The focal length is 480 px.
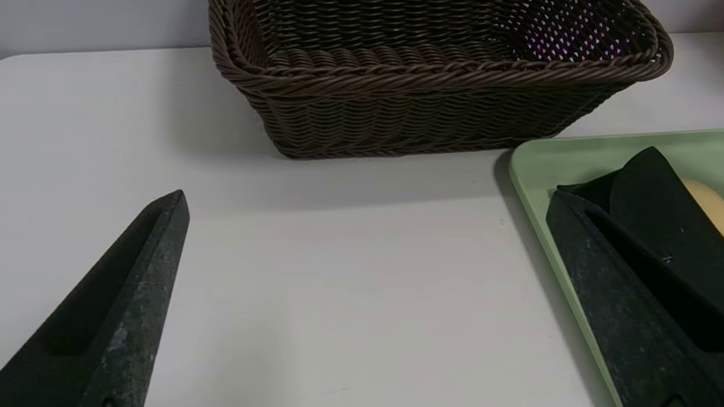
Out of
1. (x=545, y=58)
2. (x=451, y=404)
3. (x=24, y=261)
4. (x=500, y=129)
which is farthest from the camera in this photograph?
(x=545, y=58)

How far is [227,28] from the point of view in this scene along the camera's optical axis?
0.978 ft

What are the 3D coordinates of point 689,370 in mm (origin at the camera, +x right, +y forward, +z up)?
(49, 75, -25)

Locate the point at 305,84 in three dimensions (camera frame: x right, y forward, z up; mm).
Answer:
(-32, 271, 67)

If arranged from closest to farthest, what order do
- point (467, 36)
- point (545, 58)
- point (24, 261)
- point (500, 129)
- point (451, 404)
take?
point (451, 404)
point (24, 261)
point (500, 129)
point (545, 58)
point (467, 36)

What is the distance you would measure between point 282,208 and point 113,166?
0.443 ft

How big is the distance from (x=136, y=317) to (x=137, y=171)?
0.302 metres

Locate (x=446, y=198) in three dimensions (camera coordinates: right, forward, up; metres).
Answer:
(0.061, 0.359, 0.004)

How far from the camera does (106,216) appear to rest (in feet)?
1.055

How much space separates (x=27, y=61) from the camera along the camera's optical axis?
1.381 feet

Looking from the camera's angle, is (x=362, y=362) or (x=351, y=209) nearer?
(x=362, y=362)

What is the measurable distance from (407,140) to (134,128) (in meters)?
0.218

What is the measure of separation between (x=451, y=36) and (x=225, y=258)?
0.302 metres

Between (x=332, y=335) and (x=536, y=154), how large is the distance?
215 mm

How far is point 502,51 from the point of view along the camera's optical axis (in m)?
0.463

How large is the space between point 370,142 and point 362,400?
0.181 m

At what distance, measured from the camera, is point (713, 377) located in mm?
72

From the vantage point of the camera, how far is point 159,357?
0.263 metres

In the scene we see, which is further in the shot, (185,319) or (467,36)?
(467,36)

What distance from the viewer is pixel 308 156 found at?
1.204 ft

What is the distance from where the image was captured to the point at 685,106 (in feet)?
1.488

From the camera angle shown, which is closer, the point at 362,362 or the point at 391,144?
the point at 362,362

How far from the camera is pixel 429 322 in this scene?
0.294 metres
